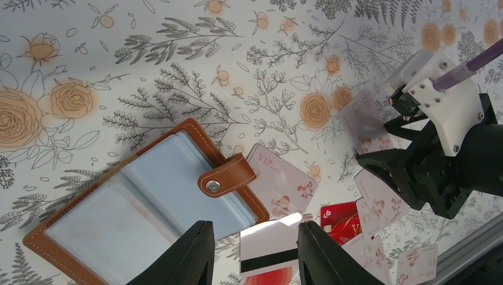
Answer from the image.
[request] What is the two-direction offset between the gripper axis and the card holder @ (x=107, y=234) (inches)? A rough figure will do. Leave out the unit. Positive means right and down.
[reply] -4, 3
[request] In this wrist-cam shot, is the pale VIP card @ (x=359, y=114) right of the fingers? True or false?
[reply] True.
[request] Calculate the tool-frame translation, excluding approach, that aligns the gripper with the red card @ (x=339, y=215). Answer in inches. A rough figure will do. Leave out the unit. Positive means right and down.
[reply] 4, 5
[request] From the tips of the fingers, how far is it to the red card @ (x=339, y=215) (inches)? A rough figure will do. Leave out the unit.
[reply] 9
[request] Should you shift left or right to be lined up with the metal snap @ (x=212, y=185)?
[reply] left
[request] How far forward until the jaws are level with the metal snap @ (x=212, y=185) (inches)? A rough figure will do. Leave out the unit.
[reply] 3
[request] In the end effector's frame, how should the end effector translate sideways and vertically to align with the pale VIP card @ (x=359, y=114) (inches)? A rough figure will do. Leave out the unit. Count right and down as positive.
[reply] 5, 1
